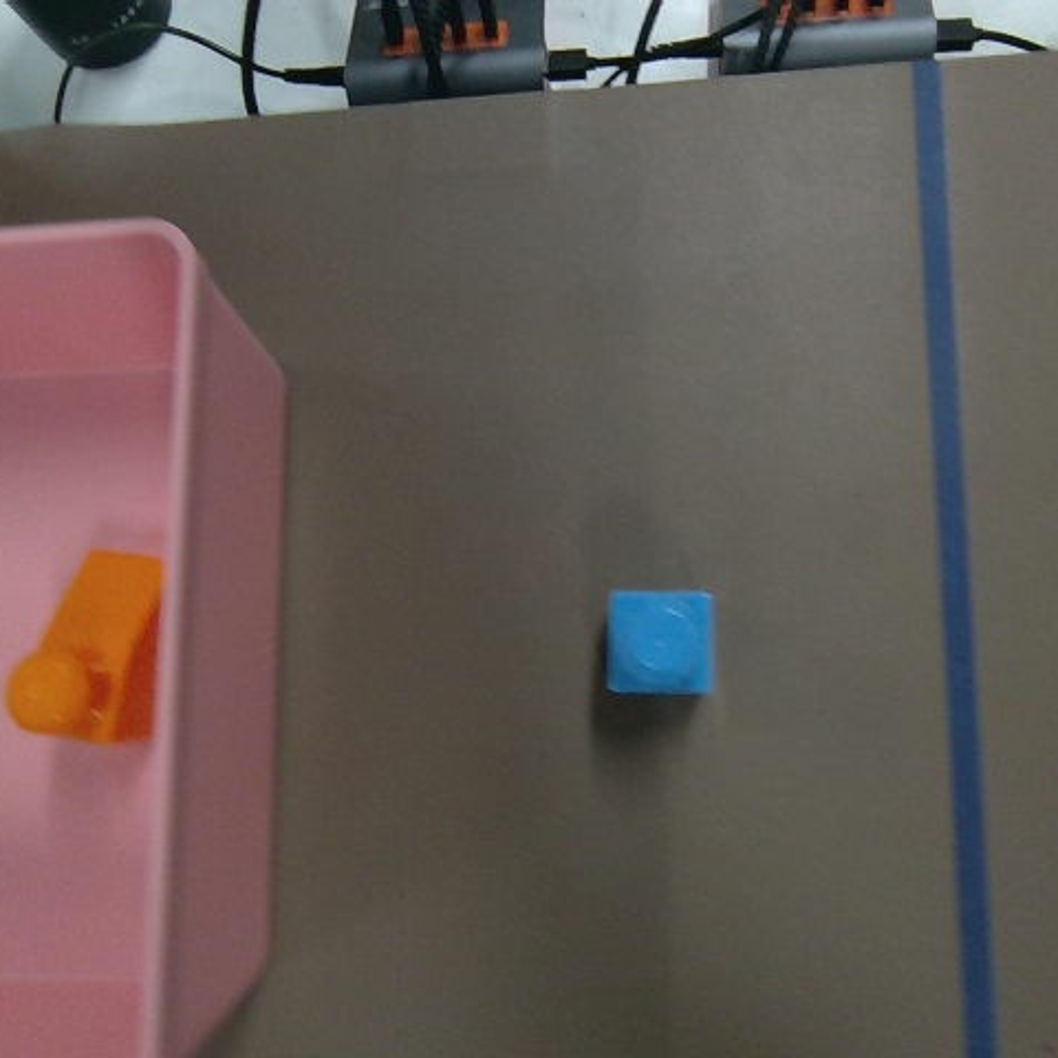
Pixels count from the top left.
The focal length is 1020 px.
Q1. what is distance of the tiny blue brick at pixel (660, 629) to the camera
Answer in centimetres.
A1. approximately 29.6 centimetres

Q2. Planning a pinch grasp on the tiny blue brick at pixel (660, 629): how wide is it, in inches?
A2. approximately 1.2 inches

